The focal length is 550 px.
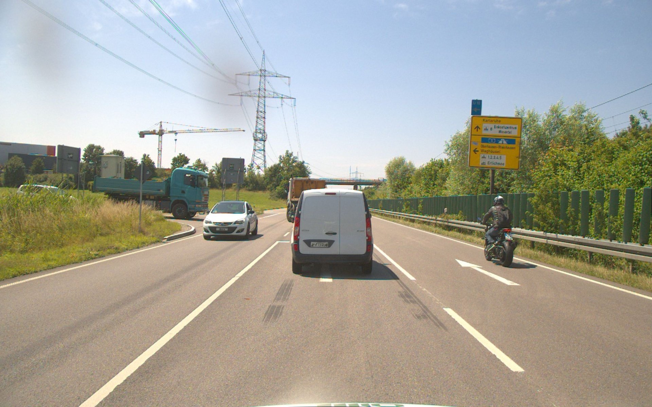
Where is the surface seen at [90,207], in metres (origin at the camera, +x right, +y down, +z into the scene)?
(-10.00, 0.26, 22.76)

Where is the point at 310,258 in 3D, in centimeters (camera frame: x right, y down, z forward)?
(-43, 114, 1121)

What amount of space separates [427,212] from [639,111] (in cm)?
1995

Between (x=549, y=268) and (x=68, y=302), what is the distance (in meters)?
10.6

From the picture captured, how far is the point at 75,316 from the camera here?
23.3 ft

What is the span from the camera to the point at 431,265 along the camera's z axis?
13692 mm

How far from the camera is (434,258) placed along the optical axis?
15.4 m

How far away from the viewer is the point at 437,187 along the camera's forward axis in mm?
44698

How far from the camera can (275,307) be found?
799cm

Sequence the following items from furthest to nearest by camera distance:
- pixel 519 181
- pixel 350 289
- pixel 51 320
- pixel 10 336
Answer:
pixel 519 181
pixel 350 289
pixel 51 320
pixel 10 336

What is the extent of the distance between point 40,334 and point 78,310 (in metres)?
1.42

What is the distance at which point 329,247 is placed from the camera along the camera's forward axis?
448 inches

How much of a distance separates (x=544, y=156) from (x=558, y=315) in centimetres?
2027

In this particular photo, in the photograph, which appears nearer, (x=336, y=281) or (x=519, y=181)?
(x=336, y=281)

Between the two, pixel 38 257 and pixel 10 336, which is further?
pixel 38 257

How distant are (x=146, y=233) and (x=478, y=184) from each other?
20614 millimetres

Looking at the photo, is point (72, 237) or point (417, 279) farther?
point (72, 237)

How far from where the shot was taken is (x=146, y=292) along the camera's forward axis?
908 cm

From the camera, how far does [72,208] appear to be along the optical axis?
21332 mm

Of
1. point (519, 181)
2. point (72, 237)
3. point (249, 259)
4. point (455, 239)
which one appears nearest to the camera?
point (249, 259)

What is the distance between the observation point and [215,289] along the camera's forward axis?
939 centimetres

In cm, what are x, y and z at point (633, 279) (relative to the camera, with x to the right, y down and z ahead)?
(624, 157, 1133)

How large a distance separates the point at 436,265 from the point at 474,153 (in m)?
15.1
